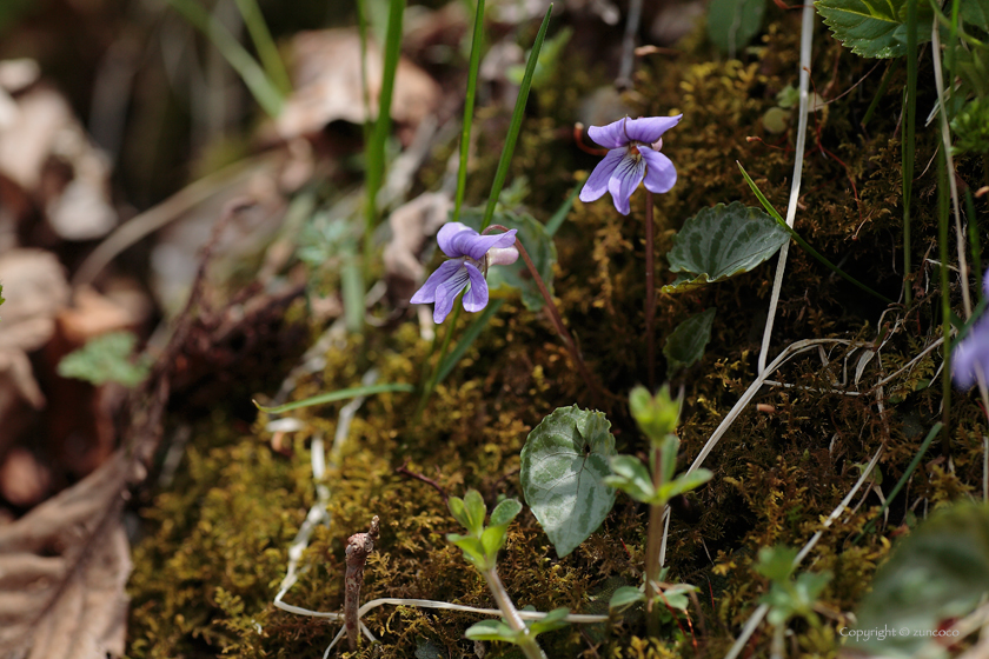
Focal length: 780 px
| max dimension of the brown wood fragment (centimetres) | 1.9 |
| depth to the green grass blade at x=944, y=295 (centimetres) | 9.9 |
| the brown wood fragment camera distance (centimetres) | 10.8 |
